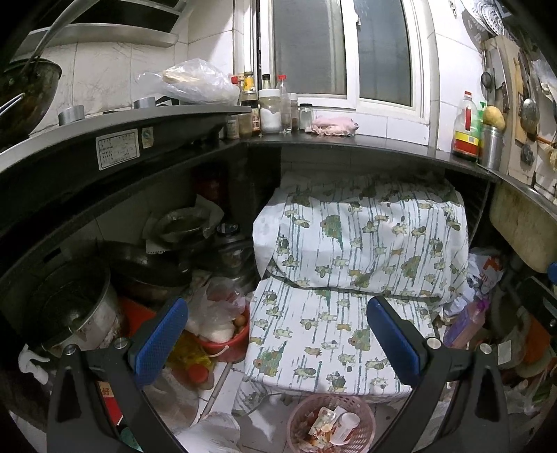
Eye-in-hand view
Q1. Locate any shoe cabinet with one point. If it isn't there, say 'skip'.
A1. skip

Q2. At which pixel can you see a red bowl, and how far away, in cm? If it isn't there, say 'skip'.
A2. x=226, y=345, 59 cm

Q3. Where in the image do you see the patterned cloth, and how far from the camera (in cm)? If it isn't there, say 'skip'.
A3. x=348, y=279, 63 cm

Q4. Find a dark counter. Give the pixel, then the depth in cm. If it isn't there, say 'skip'.
A4. x=348, y=145, 47 cm

Q5. Distance between pixel x=228, y=260 and pixel x=128, y=123 please
A rough figure will do.
A5. ~54 cm

